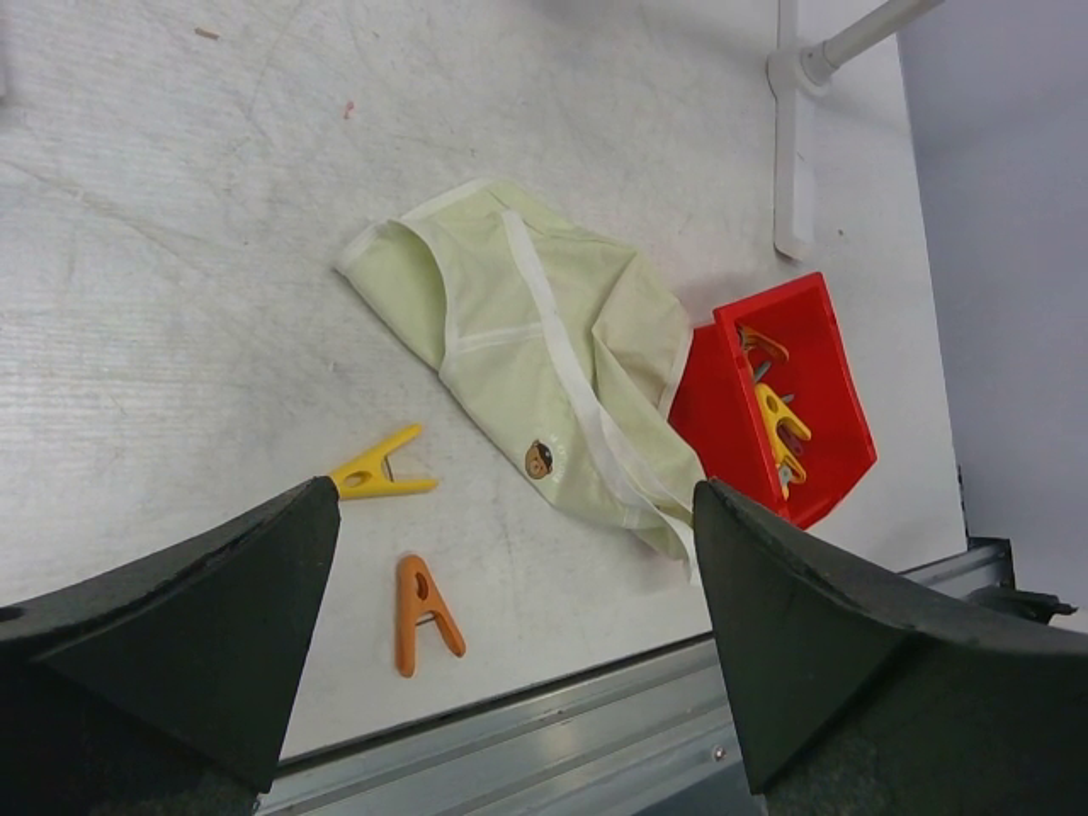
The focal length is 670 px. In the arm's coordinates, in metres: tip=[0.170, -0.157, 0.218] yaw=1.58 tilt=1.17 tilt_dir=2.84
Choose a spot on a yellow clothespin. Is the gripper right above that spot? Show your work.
Yellow clothespin: pixel (364, 476)
Going straight down, the gripper lands at: (282, 513)
Offset right in the image: about 0.036 m
Offset up in the image: about 0.019 m
Image right, in the arm's axes = (cos(yaw), sin(yaw)) = (cos(1.58), sin(1.58)) = (-0.009, 1.000)
Image up, in the arm's axes = (-sin(yaw), cos(yaw)) = (-1.000, -0.009)
Move = offset right * image right + offset up * image up = 0.036 * (-0.009, 1.000) + 0.019 * (-1.000, -0.009) = (-0.019, 0.036) m
New position = tip + move = (0.170, -0.157) + (-0.019, 0.036) = (0.151, -0.121) m
Length of the move = sqrt((-0.019)^2 + 0.036^2) = 0.041 m
Lined up (within 0.02 m)? 0.041 >= 0.02, so no
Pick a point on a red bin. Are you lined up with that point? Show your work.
Red bin: pixel (716, 415)
Going straight down, the gripper lands at: (282, 513)
Offset right in the image: about 0.247 m
Offset up in the image: about 0.069 m
Image right, in the arm's axes = (cos(yaw), sin(yaw)) = (cos(1.58), sin(1.58)) = (-0.009, 1.000)
Image up, in the arm's axes = (-sin(yaw), cos(yaw)) = (-1.000, -0.009)
Move = offset right * image right + offset up * image up = 0.247 * (-0.009, 1.000) + 0.069 * (-1.000, -0.009) = (-0.071, 0.246) m
New position = tip + move = (0.170, -0.157) + (-0.071, 0.246) = (0.099, 0.089) m
Length of the move = sqrt((-0.071)^2 + 0.246^2) = 0.256 m
Lined up (within 0.02 m)? 0.256 >= 0.02, so no
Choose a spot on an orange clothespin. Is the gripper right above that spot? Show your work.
Orange clothespin: pixel (417, 594)
Going straight down, the gripper lands at: (282, 513)
Offset right in the image: about 0.069 m
Offset up in the image: about -0.039 m
Image right, in the arm's axes = (cos(yaw), sin(yaw)) = (cos(1.58), sin(1.58)) = (-0.009, 1.000)
Image up, in the arm's axes = (-sin(yaw), cos(yaw)) = (-1.000, -0.009)
Move = offset right * image right + offset up * image up = 0.069 * (-0.009, 1.000) + (-0.039) * (-1.000, -0.009) = (0.038, 0.069) m
New position = tip + move = (0.170, -0.157) + (0.038, 0.069) = (0.208, -0.088) m
Length of the move = sqrt(0.038^2 + 0.069^2) = 0.079 m
Lined up (within 0.02 m)? 0.079 >= 0.02, so no
